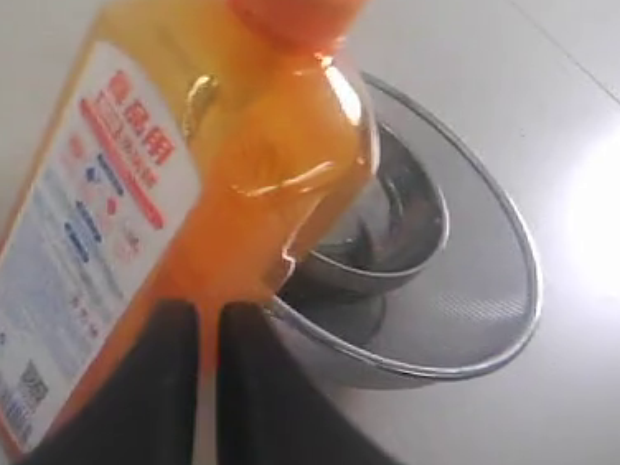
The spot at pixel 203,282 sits 0.253 metres from the camera.
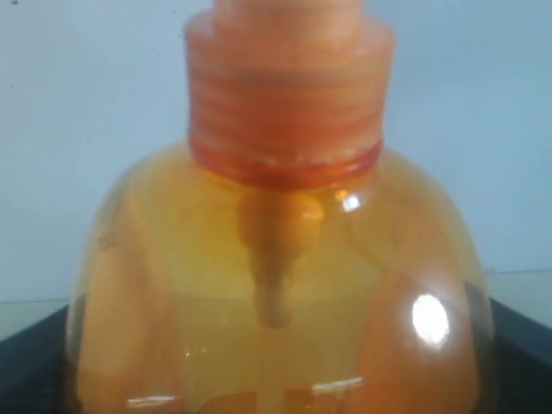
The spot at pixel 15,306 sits 0.686 metres from the camera.
